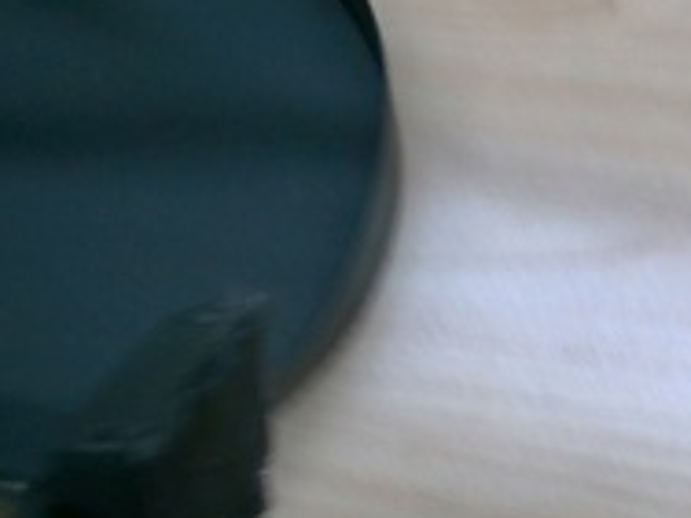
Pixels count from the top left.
Work out how much farther the surface at (240, 192) lies from the camera than the surface at (174, 457) does.

Estimated 0.131 m.

Under 0.1 m from the camera, the surface at (413, 181)?

No.

how far away is the surface at (501, 339) from the surface at (174, 457)

They're about 0.125 m apart.

How far do you reckon the surface at (413, 181) is from the surface at (457, 435)?

Looks like 0.063 m.

